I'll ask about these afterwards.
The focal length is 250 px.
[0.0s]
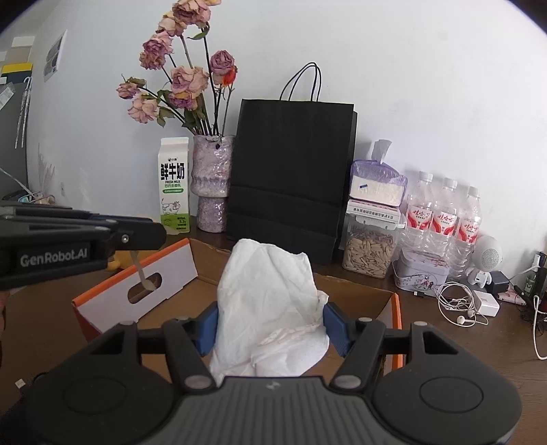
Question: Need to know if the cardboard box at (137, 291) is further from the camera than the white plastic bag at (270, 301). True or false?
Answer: true

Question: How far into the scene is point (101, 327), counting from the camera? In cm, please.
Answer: 23.9cm

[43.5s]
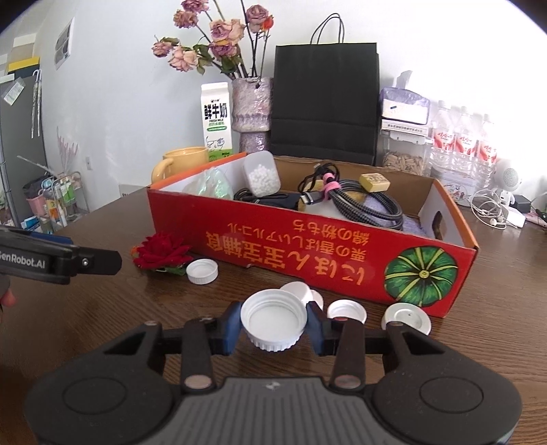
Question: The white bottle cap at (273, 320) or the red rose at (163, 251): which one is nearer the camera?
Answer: the white bottle cap

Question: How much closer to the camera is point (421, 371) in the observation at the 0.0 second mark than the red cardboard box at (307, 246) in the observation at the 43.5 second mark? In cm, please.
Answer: 14.5cm

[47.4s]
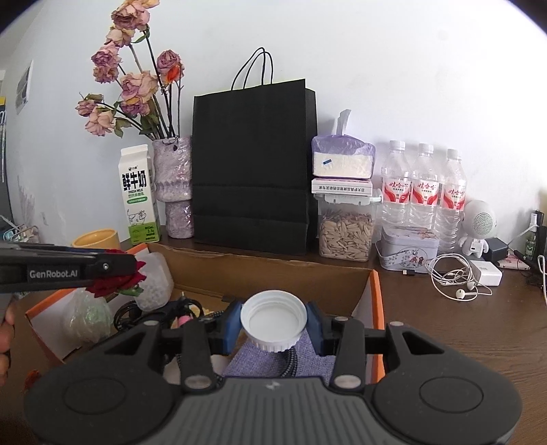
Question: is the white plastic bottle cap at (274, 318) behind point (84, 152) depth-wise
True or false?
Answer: false

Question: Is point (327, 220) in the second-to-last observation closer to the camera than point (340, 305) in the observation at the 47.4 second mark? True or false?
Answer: true

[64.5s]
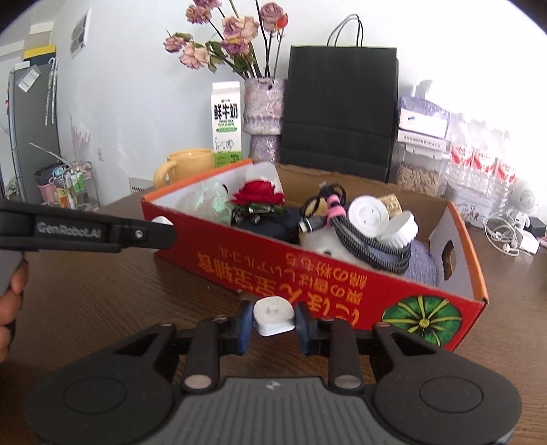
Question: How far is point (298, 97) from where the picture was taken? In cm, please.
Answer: 50.0cm

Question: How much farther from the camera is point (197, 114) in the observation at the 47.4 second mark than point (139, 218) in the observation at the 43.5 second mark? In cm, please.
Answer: 9.8cm

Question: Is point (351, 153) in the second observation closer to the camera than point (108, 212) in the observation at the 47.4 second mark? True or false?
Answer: true

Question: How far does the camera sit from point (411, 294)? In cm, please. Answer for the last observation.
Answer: 14.1cm

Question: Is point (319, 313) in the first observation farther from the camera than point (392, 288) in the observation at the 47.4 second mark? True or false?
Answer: false

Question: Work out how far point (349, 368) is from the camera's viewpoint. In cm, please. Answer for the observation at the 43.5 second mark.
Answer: 6.2cm

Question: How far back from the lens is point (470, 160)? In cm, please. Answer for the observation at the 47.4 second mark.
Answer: 39.4cm

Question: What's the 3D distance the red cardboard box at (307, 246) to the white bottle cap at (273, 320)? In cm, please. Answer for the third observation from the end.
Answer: 8.0cm

